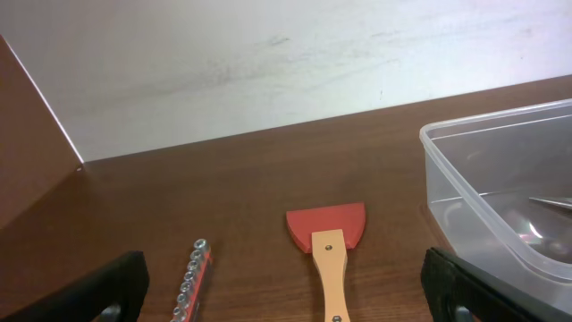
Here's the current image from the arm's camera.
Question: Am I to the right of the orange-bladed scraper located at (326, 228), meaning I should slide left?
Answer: No

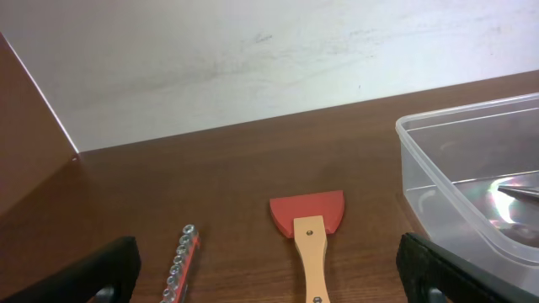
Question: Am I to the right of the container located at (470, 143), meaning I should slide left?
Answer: No

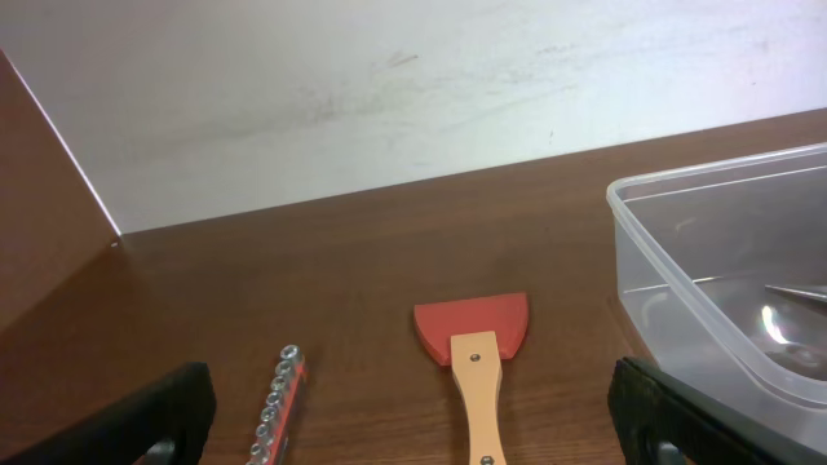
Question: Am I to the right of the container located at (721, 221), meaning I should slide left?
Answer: No

